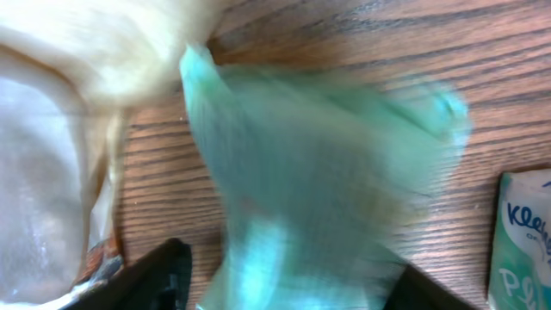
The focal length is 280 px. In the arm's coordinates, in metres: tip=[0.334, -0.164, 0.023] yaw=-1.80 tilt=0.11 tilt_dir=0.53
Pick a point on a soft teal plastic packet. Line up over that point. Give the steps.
Soft teal plastic packet: pixel (318, 172)
Going straight down, the gripper lands at: (278, 212)
Offset right in the picture: about 0.015 m
Offset up in the picture: about 0.020 m
Picture right, in the arm's axes = (cos(yaw), sin(yaw)) = (cos(-1.80), sin(-1.80)) = (-0.227, -0.974)
Picture up, in the arm's axes = (-sin(yaw), cos(yaw)) = (0.974, -0.227)
Move = offset right * picture right + offset up * picture up = 0.015 * (-0.227, -0.974) + 0.020 * (0.974, -0.227) = (0.016, -0.019) m
New position = tip + move = (0.334, -0.164) + (0.016, -0.019) = (0.350, -0.183) m
Length of the move = sqrt(0.016^2 + (-0.019)^2) = 0.025 m
Lined up already (within 0.02 m)? 0.025 >= 0.02, so no
